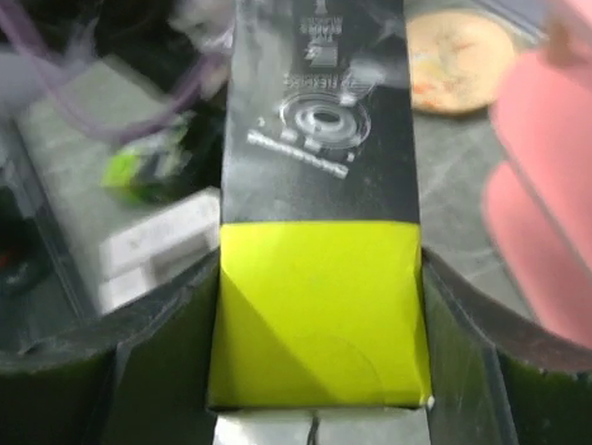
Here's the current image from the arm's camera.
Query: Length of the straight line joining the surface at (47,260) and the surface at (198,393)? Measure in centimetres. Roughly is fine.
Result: Approximately 71 cm.
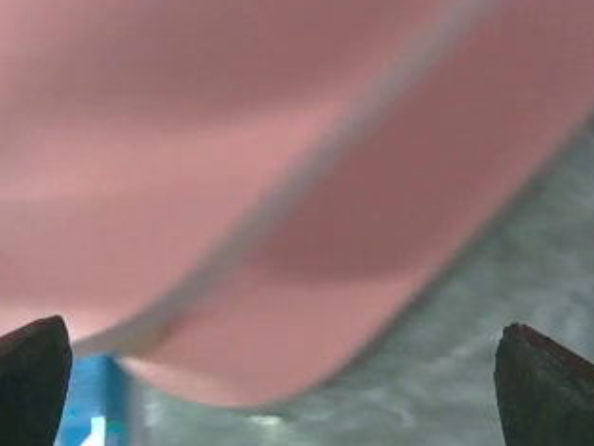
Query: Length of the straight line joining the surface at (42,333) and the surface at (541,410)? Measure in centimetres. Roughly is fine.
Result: Approximately 9 cm.
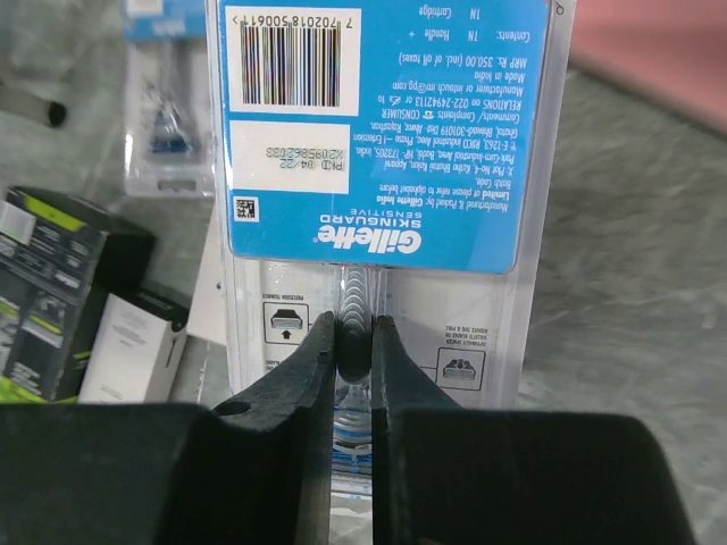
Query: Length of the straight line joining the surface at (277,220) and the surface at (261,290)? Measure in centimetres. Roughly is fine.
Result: Approximately 4 cm.
